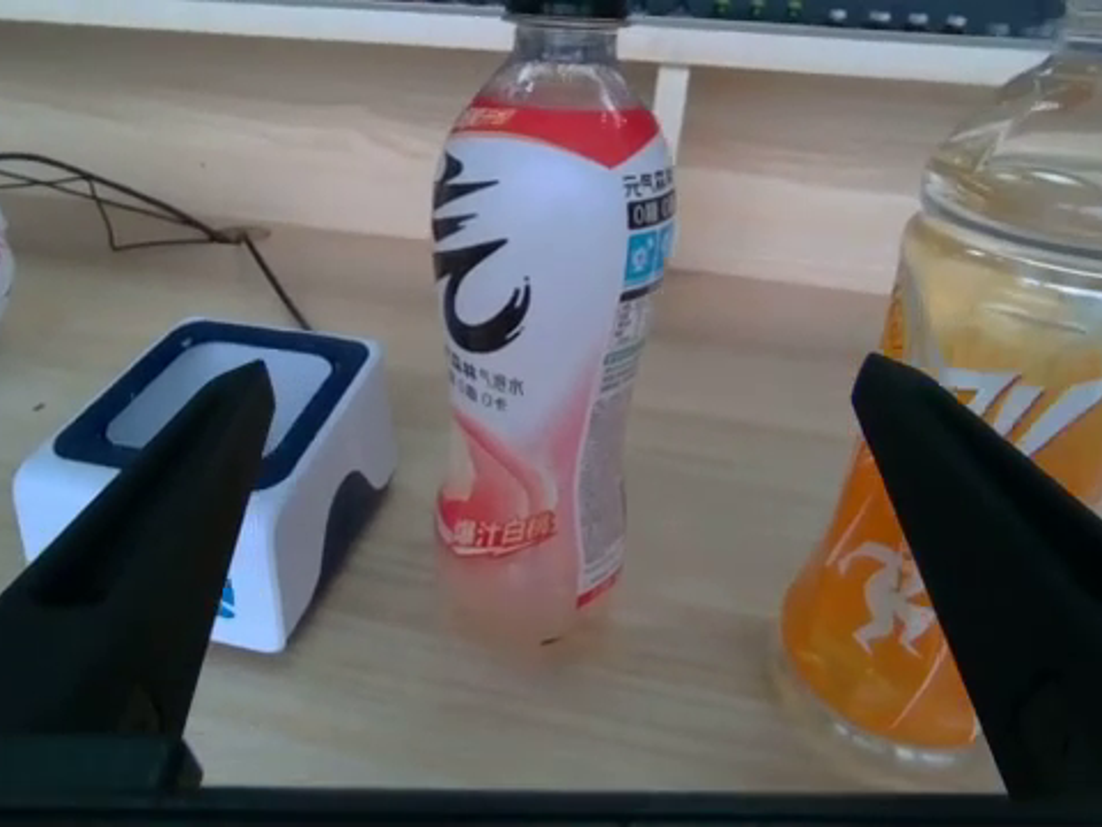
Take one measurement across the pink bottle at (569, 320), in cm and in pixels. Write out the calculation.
True size ≈ 5.3 cm
Opposite edges: (444, 320), (646, 320)
Apparent size = 646 − 444 = 202 px
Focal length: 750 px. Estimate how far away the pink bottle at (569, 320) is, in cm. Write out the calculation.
Depth = focal length × true size / apparent size = 750 × 5.3 / 202 = 19.7 cm
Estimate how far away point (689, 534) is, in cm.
30.9
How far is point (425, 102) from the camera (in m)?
0.548
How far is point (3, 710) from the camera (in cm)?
6.3
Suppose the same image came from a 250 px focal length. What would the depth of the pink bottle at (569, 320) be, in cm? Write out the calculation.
Depth = focal length × true size / apparent size = 250 × 5.3 / 202 = 6.6 cm
